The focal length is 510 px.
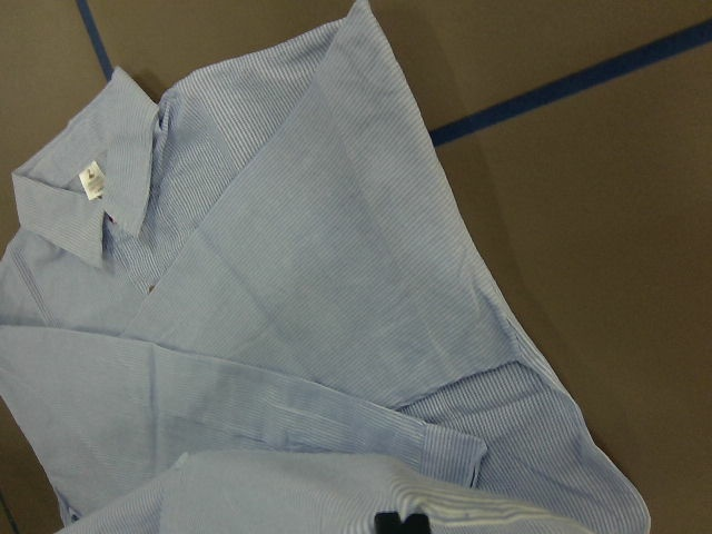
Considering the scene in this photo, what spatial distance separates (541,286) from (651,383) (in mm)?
80

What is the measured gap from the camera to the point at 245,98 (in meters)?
0.349

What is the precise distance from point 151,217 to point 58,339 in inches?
7.06

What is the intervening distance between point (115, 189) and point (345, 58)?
21.9cm

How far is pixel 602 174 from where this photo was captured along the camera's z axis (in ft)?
0.895

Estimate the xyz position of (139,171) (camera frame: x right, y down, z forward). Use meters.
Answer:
(-0.167, -0.072, 0.394)

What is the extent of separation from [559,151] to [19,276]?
0.481 m

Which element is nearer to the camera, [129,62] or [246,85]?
[246,85]

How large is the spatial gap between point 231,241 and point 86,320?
184 millimetres

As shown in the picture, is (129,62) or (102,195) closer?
(129,62)

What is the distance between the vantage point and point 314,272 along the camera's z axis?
0.352m

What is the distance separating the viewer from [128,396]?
460 millimetres

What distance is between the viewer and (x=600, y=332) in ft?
0.958

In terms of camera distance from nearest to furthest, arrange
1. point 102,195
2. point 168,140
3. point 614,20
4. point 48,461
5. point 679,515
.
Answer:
1. point 614,20
2. point 679,515
3. point 168,140
4. point 102,195
5. point 48,461

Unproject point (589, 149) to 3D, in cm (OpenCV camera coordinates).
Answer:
(12.3, -6.1, 27.2)

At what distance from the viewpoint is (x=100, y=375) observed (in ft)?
1.537

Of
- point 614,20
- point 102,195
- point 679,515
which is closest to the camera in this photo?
point 614,20

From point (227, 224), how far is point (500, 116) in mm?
201

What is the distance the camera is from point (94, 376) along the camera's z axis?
473mm

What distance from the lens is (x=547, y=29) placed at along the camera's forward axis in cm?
26.7

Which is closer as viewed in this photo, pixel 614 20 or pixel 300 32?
pixel 614 20

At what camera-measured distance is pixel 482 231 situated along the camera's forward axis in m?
0.305

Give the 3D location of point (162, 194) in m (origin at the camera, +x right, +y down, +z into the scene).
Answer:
(-0.148, -0.054, 0.391)
